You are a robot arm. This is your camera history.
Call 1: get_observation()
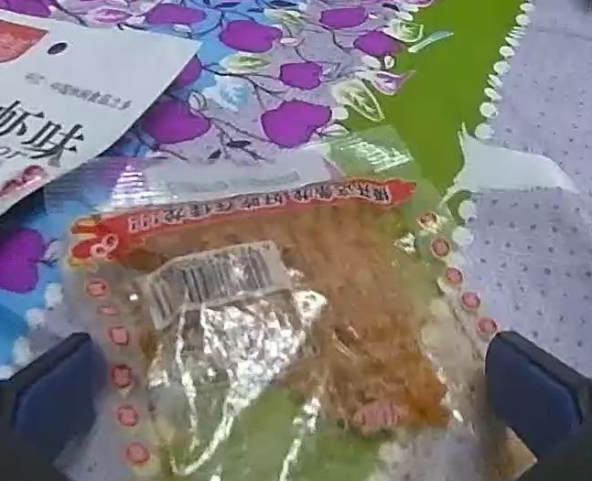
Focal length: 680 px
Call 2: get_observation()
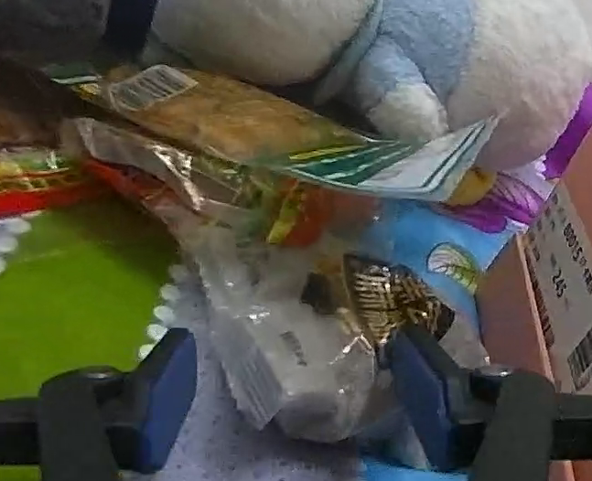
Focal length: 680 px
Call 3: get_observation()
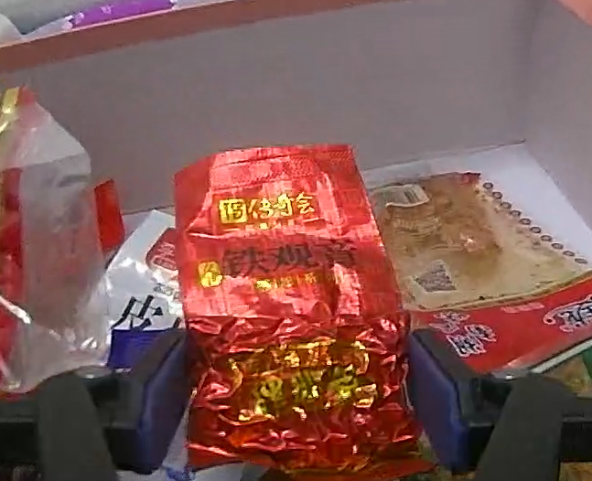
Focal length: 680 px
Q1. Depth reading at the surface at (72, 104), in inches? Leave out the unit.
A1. 12.6

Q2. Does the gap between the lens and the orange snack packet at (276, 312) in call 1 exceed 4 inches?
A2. yep

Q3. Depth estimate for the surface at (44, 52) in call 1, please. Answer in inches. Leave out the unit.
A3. 9.1

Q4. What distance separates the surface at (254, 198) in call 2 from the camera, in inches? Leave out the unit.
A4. 7.9

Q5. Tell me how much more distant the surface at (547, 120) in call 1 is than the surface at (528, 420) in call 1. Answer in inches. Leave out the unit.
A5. 4.3

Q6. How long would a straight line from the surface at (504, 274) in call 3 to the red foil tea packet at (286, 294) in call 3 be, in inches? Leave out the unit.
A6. 7.0

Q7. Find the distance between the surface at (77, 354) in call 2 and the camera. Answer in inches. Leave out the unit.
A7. 6.5

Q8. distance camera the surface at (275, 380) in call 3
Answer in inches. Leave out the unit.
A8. 5.4

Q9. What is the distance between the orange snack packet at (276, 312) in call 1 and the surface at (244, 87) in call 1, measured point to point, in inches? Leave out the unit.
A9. 4.2

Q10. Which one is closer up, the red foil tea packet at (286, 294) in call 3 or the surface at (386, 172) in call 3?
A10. red foil tea packet at (286, 294) in call 3

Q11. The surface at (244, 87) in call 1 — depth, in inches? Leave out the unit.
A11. 8.8

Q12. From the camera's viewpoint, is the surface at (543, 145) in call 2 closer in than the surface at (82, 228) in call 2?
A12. nope

